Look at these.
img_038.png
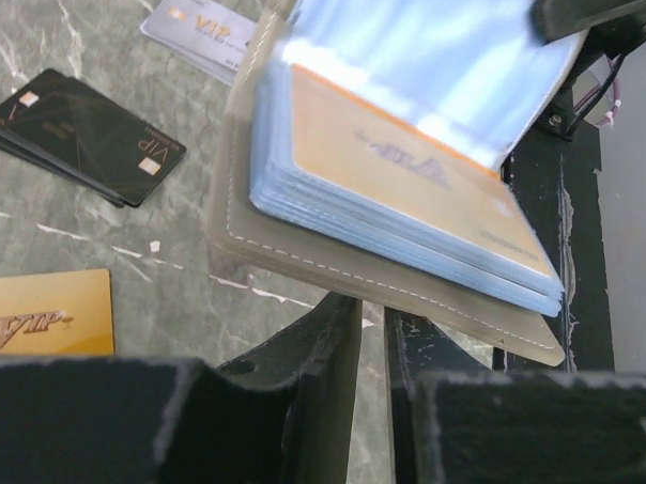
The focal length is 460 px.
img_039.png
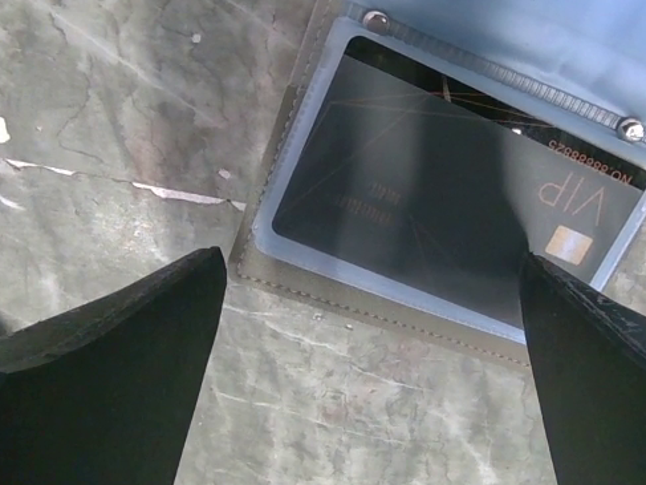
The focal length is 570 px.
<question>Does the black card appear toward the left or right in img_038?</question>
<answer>Left.</answer>
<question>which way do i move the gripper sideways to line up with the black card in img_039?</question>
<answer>Right.</answer>
